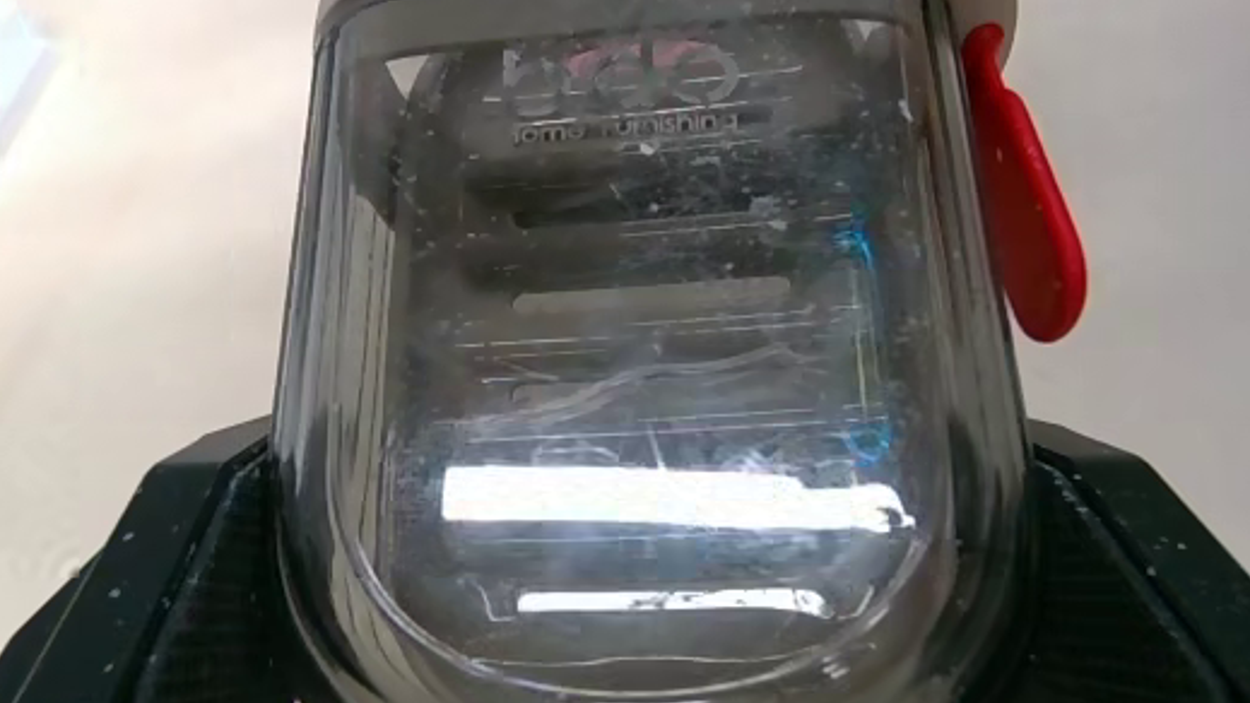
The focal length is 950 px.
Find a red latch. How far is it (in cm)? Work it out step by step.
Pixel: (1029, 196)
Endpoints: (973, 26), (1061, 337)
Size in the image = sqrt((1061 - 973)**2 + (337 - 26)**2) = 323 px
Real size ~ 3.2 cm
Depth = focal length * real size / size in the image = 950 * 3.2 / 323 = 9.4 cm
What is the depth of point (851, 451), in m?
0.076
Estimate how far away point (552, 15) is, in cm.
9.0
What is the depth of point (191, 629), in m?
0.066
